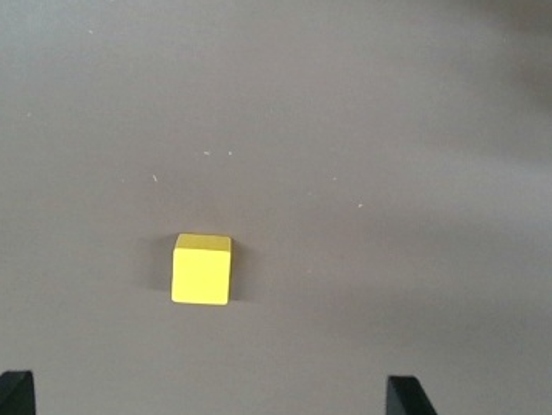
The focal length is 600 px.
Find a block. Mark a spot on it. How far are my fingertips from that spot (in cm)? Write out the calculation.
Where the fingertips would meet: pixel (216, 390), depth ≈ 16.4 cm
Block: pixel (201, 256), depth ≈ 52.4 cm
Ahead = object depth - fingertip depth = 52.4 - 16.4 = 36.0 cm
Right of the fingertips ≈ -3.7 cm
Down from the fingertips ≈ 1.3 cm
Total distance = √(ahead² + right² + down²) = √(36.0² + (-3.7)² + 1.3²) = 36.2 cm
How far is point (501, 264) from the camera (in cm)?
57.4
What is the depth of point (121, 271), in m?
0.582
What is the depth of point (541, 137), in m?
0.553
